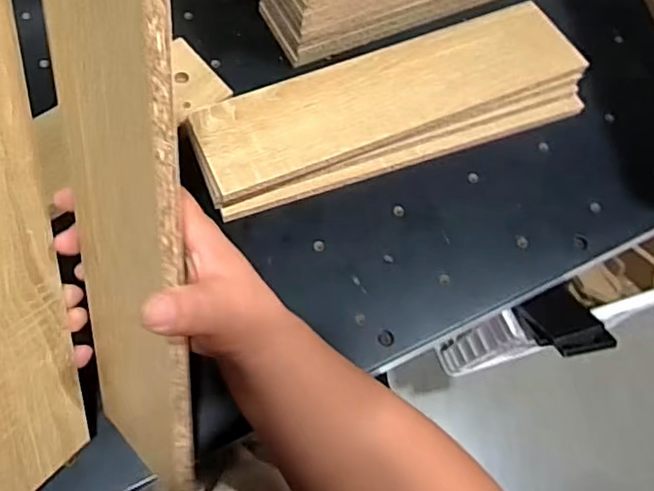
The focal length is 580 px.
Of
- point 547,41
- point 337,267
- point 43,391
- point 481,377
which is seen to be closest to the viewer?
point 43,391

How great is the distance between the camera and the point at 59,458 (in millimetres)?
389

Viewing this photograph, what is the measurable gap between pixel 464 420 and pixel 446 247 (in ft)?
3.348

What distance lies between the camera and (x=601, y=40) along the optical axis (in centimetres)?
66.5

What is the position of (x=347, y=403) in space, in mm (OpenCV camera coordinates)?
(8, 86, 348)

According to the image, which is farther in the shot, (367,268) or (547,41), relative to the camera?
(547,41)

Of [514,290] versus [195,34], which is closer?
[514,290]

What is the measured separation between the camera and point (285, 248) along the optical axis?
517 mm

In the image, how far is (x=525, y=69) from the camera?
22.34 inches

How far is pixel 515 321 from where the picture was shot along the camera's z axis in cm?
112.0

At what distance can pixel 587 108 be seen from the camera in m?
0.623

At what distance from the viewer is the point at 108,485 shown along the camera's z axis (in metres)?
0.432

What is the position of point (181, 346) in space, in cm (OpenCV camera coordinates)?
(-7.9, 5.2, 30.7)

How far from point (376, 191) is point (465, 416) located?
41.02 inches

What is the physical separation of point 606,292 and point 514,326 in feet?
0.832

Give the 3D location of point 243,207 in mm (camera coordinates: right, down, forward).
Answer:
(-76, -35, 510)

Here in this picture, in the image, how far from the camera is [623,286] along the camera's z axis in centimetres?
136.2

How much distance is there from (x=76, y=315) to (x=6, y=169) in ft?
0.375

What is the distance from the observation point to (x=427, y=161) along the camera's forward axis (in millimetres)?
570

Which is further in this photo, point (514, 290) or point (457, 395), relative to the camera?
point (457, 395)

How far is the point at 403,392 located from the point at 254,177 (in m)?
1.084

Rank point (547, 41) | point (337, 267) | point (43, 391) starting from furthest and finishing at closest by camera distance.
point (547, 41)
point (337, 267)
point (43, 391)

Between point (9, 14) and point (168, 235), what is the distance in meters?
0.151
